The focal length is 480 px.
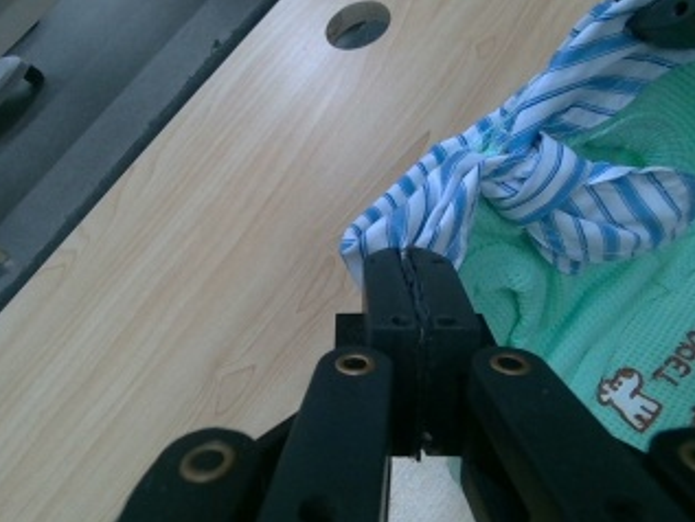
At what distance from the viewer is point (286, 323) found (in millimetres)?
259

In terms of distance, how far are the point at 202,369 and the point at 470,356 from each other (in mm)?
215

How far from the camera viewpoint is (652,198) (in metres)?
0.108

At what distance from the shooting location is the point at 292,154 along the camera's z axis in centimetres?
30.6

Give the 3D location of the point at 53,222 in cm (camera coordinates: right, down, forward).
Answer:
(-69.3, -9.1, 111.7)

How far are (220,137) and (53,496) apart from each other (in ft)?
0.779

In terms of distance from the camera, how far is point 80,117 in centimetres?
124.9

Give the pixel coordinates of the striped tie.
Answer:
[533,185]

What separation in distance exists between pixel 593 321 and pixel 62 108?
147.0 centimetres

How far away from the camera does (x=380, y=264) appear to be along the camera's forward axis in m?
0.096

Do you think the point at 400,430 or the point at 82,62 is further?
the point at 82,62

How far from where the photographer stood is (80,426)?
0.268m

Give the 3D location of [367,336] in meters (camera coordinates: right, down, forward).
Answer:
(0.003, 0.013, 0.080)

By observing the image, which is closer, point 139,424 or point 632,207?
point 632,207

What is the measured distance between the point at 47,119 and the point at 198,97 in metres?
1.200

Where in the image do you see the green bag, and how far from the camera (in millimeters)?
(656, 316), 204 millimeters

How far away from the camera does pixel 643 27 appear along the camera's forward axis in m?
0.108

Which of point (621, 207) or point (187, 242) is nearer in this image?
point (621, 207)

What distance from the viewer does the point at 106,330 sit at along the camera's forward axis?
29.1 centimetres
